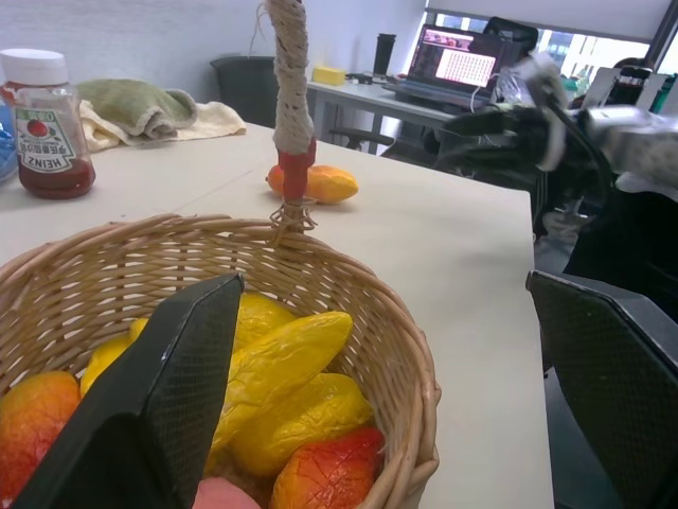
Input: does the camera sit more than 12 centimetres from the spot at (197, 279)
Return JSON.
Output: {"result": true}
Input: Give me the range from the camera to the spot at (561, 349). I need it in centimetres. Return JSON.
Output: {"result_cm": 8.6}
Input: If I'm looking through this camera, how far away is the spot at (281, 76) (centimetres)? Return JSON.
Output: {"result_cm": 19.1}
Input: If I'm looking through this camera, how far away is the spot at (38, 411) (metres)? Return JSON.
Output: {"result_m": 0.178}
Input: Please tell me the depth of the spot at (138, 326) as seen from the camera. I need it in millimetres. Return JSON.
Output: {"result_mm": 234}
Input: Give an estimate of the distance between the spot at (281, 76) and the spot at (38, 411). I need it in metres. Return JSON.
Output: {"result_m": 0.182}
